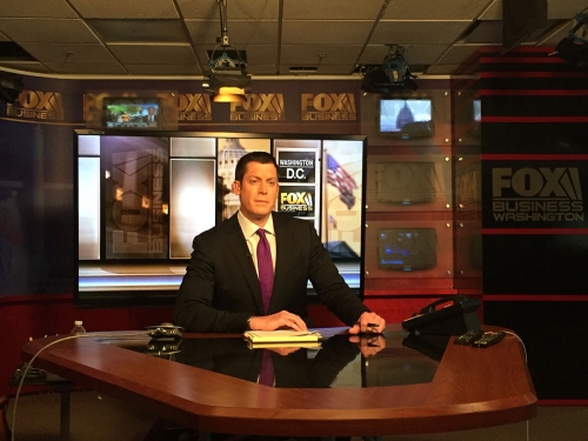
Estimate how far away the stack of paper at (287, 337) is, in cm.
227.7
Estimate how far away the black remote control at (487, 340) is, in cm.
220.5
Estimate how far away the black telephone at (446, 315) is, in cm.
244.7
